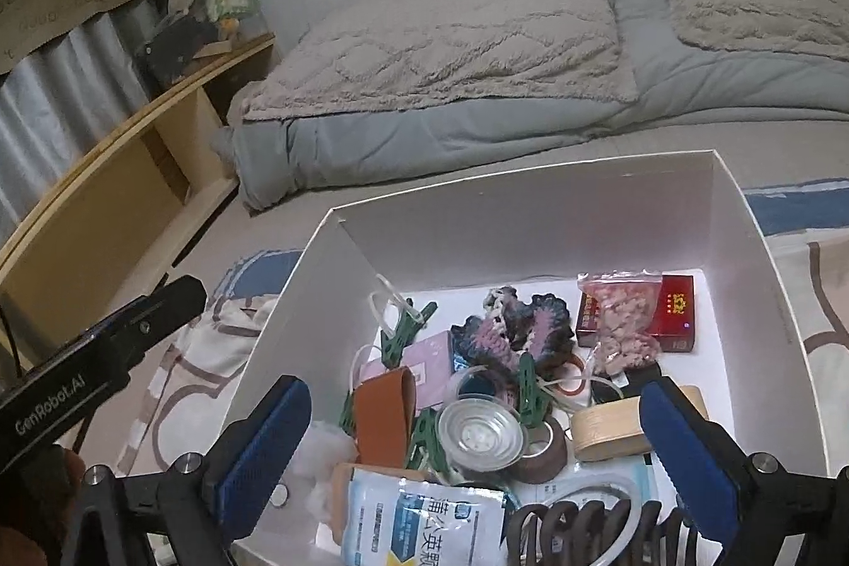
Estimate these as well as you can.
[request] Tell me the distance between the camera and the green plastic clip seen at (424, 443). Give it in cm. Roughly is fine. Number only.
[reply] 24
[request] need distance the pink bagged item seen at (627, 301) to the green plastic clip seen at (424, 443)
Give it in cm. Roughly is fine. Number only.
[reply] 17
